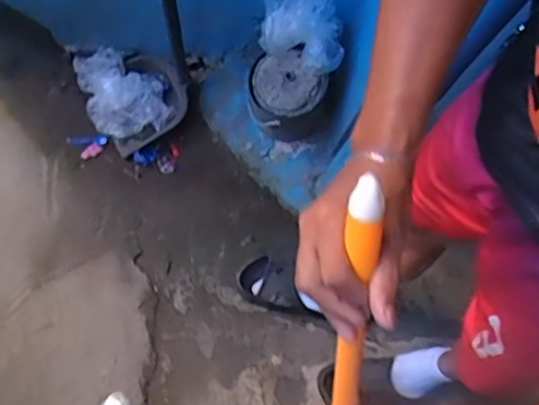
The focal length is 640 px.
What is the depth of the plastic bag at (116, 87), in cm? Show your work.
Edges: (101, 46), (130, 137)
Real span ≈ 26.2 cm
Span in the image = √((130 − 101)² + (137 − 46)²) = 96 px
Distance from the camera = focal length × real span ÷ span in the image = 640 × 26.2 ÷ 96 = 174.7 cm
